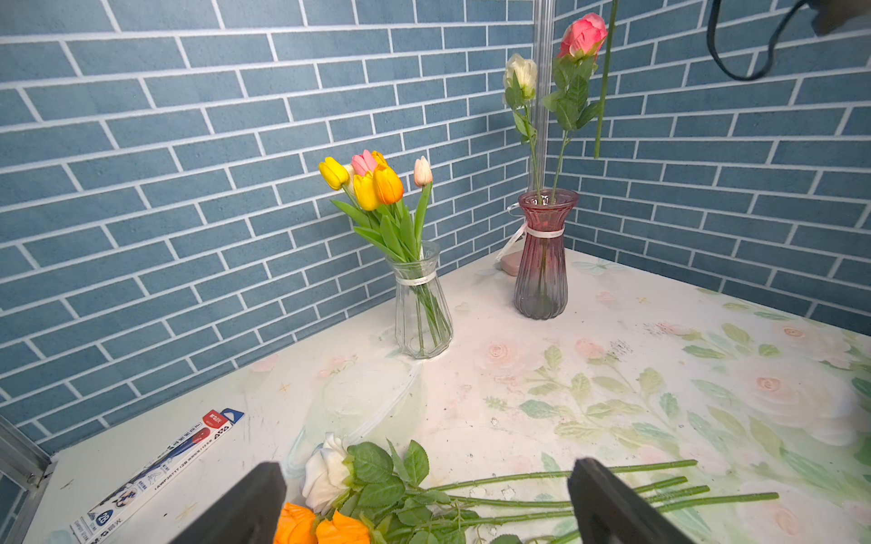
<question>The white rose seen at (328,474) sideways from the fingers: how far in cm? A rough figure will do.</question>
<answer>left: 10</answer>
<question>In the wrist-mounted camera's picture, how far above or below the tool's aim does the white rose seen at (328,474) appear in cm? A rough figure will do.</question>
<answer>down: 22</answer>
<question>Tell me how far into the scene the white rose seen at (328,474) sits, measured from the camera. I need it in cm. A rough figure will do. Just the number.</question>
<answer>33</answer>
